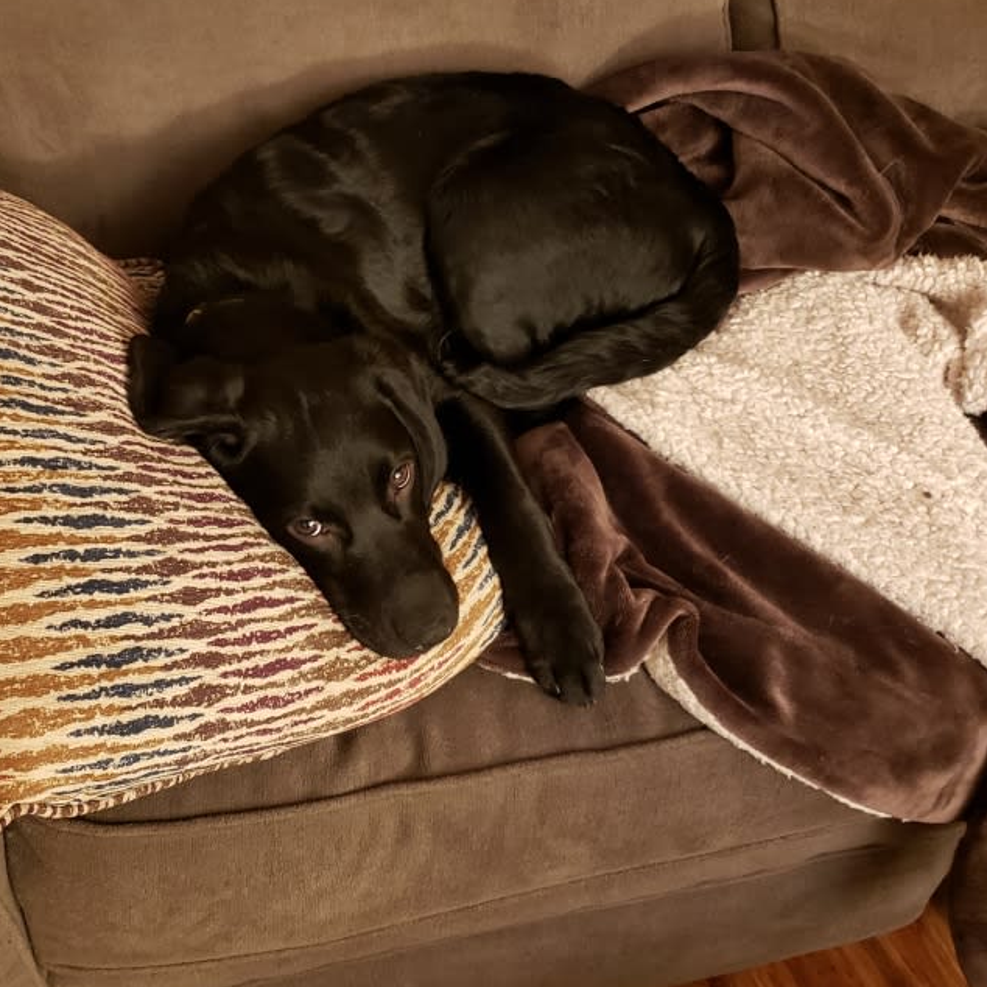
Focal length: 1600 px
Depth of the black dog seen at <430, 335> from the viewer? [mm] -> That's 1459 mm.
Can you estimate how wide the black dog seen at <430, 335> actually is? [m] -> Best guess: 0.465 m.
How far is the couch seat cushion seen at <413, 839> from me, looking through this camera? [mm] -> 1147 mm or so.
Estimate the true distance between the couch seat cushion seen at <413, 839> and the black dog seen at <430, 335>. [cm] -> Approximately 50.0 cm.
